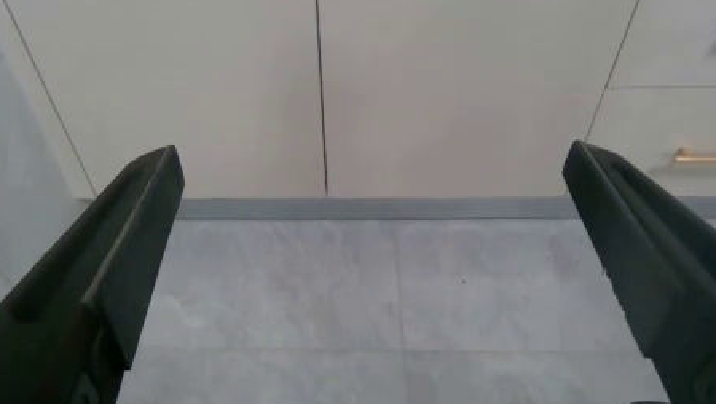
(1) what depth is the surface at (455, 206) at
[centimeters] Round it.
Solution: approximately 100 centimeters
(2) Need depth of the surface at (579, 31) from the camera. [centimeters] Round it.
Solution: approximately 69 centimeters
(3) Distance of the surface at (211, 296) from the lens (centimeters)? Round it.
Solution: approximately 87 centimeters
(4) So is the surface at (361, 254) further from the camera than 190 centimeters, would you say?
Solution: no
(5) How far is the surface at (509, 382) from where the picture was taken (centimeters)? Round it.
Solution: approximately 77 centimeters
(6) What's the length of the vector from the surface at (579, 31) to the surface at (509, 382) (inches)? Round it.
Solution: approximately 20 inches
